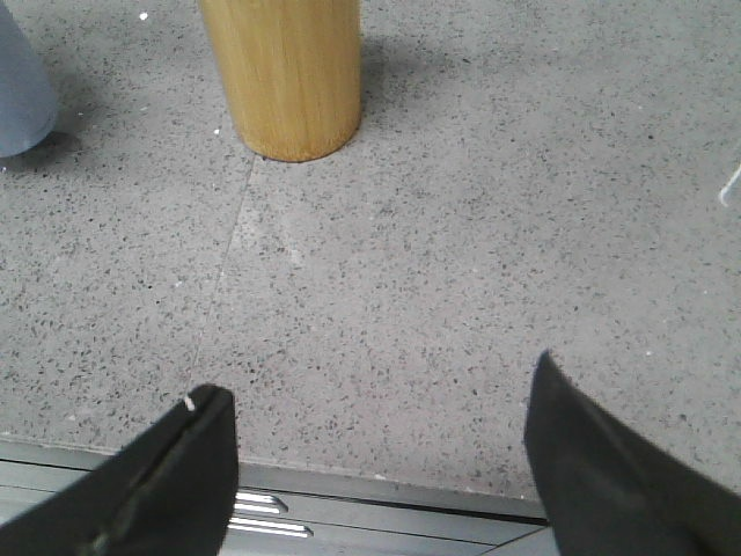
Operator: Exercise: find the lateral displacement from the fingertips to the bamboo cylinder seen at (286, 52). Roughly is fine. Tell me briefly.
Robot: 43 mm to the left.
Operator: Based on the wrist camera, what up or down move of the end effector aligns it with the bamboo cylinder seen at (286, 52)? Roughly is fine. Tell me briefly.
Robot: 70 mm up relative to the gripper axis.
Operator: How far must the end effector move forward until its tips are level with the bamboo cylinder seen at (286, 52)? Roughly is fine. Tell me briefly.
Robot: Roughly 196 mm ahead of the tips.
